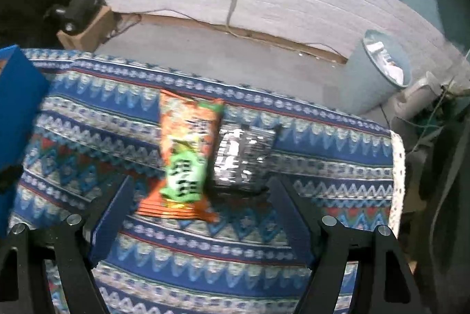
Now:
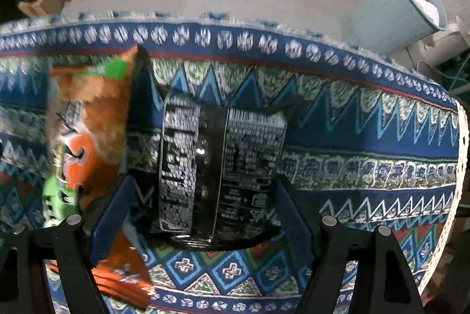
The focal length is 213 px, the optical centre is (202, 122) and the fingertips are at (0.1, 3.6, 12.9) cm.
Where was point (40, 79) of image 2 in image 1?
[136, 99]
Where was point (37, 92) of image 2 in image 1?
[133, 107]
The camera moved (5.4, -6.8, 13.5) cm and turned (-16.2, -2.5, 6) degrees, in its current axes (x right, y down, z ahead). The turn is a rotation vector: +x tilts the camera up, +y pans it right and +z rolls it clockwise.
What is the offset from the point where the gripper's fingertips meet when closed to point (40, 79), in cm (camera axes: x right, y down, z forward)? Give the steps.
In image 1: (136, 99)
Lens distortion: too large to triangulate
Depth ≈ 14.5 cm
Right of the camera ≈ -14.3 cm
Down from the camera ≈ -3.8 cm
Offset = (right, down, depth) - fingertips = (-14.3, -3.8, 14.5) - (0.1, 3.6, 12.9) = (-14.4, -7.4, 1.6) cm
Between the fingers? no
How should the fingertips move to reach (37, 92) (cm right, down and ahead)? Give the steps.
In image 1: (133, 107)
Lens distortion: too large to triangulate
Depth ≈ 14.7 cm
Right of the camera ≈ -14.7 cm
Down from the camera ≈ -2.7 cm
Offset = (right, down, depth) - fingertips = (-14.7, -2.7, 14.7) - (0.1, 3.6, 12.9) = (-14.8, -6.3, 1.8) cm
Between the fingers? no
